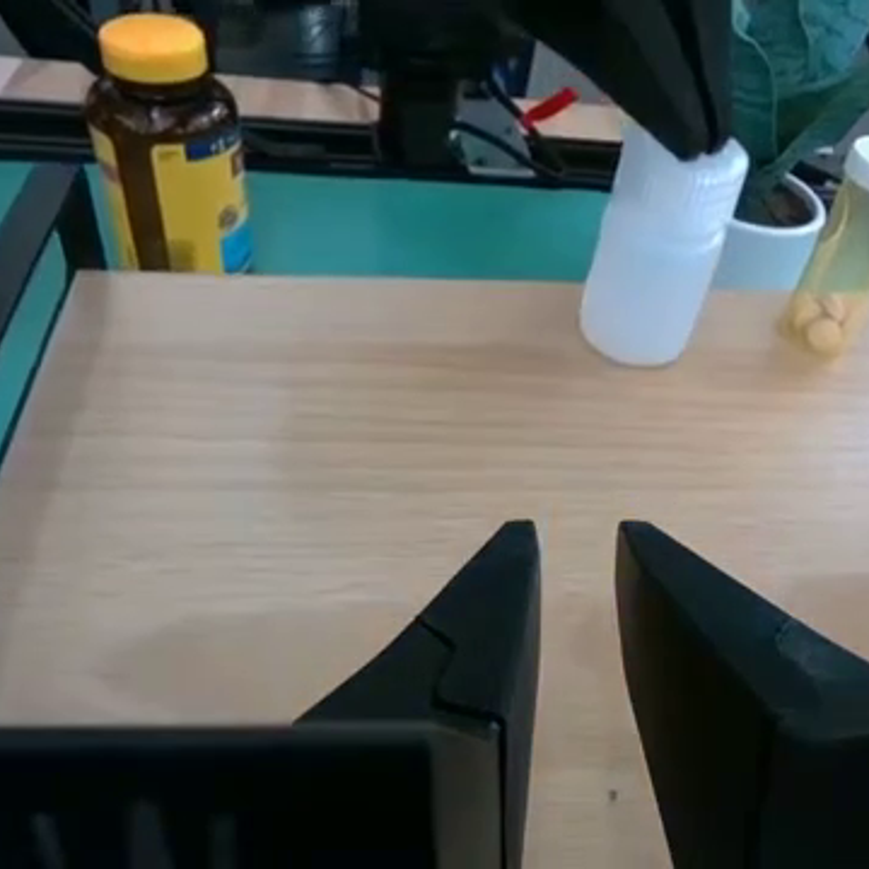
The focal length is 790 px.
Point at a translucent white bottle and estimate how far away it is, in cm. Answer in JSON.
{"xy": [645, 278], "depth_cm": 20.8}
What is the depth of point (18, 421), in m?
0.18
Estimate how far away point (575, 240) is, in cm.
53.8
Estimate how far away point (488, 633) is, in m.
0.07
